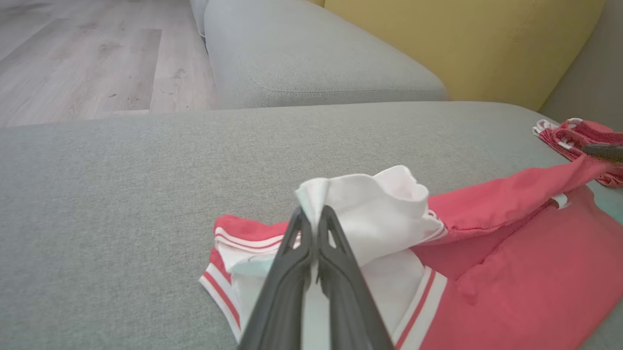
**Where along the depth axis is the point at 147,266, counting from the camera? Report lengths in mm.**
I'd say 181 mm.

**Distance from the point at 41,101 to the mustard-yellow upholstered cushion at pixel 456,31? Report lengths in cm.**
That's roughly 147.3 cm.

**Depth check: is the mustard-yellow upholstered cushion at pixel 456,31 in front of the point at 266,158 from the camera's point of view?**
No

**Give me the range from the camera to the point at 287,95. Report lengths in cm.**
55.9 cm from the camera.

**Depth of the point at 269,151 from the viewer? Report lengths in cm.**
Close to 29.9 cm.

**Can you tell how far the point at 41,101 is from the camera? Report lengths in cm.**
About 101.2 cm.

